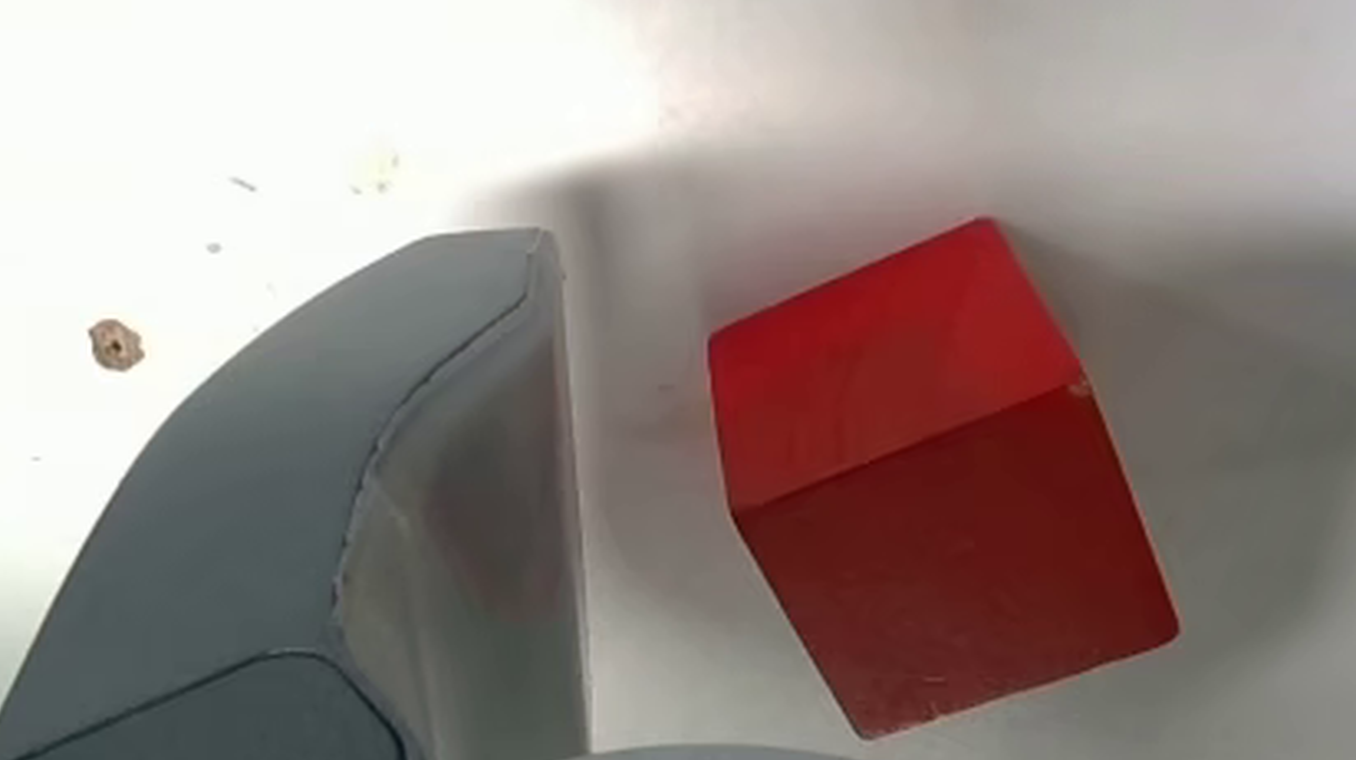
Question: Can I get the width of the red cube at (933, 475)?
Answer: about 3.9 centimetres

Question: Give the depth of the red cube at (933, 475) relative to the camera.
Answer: about 13.6 centimetres

